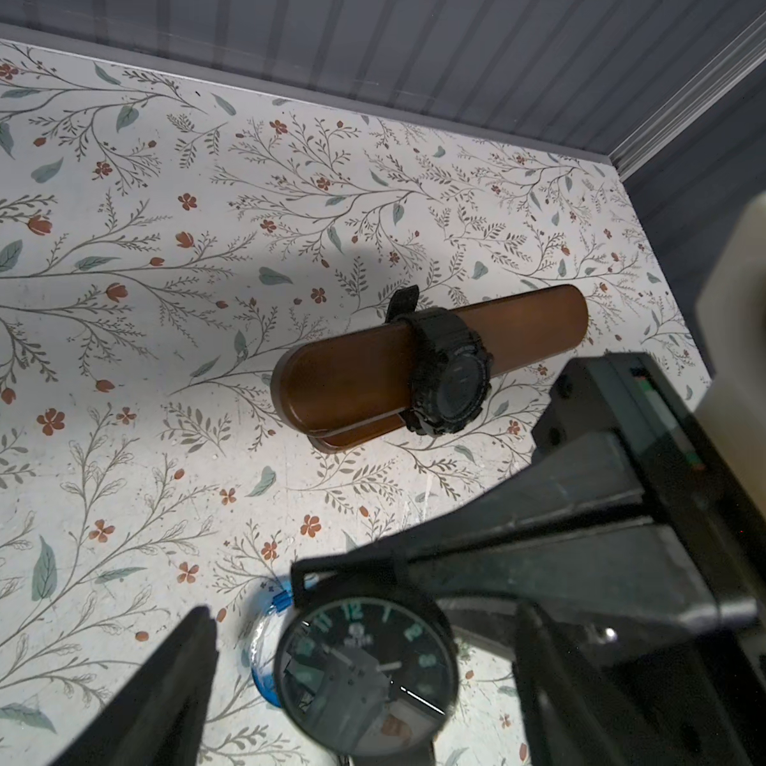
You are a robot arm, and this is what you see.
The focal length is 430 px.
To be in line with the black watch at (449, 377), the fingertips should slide 1.9 in to the right.
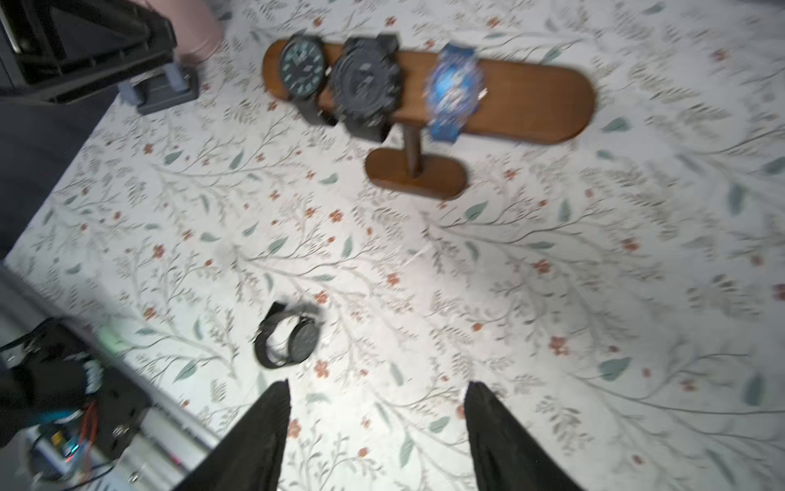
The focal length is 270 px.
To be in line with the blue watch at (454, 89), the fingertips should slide 1.9 in to the right.
